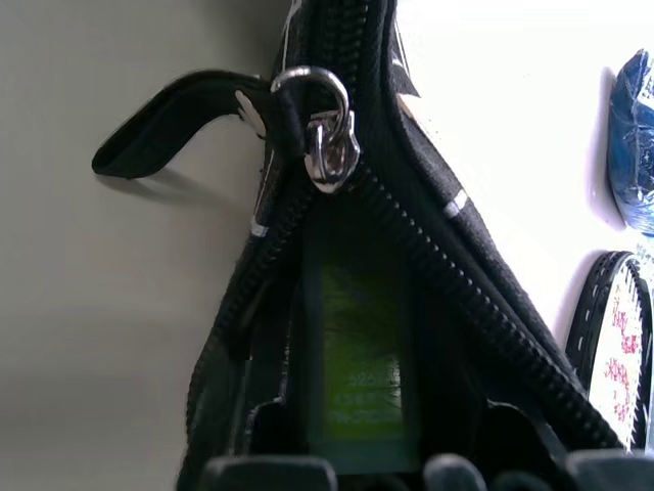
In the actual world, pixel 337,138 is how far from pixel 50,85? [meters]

0.077 m.

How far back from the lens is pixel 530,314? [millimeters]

61 mm.

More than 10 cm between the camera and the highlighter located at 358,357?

Nope.

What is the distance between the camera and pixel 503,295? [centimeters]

6.0 cm.

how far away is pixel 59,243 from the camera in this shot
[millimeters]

95 mm.

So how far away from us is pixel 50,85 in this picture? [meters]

0.093 m.

